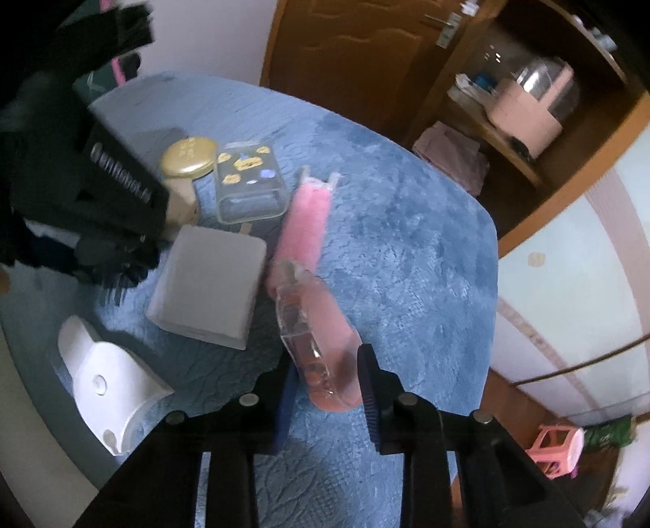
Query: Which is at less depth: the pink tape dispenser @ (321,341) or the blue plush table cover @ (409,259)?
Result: The pink tape dispenser
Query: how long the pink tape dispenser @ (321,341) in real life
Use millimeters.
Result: About 83 millimeters
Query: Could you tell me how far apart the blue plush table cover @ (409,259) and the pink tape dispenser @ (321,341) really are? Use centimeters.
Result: About 11.3 centimeters
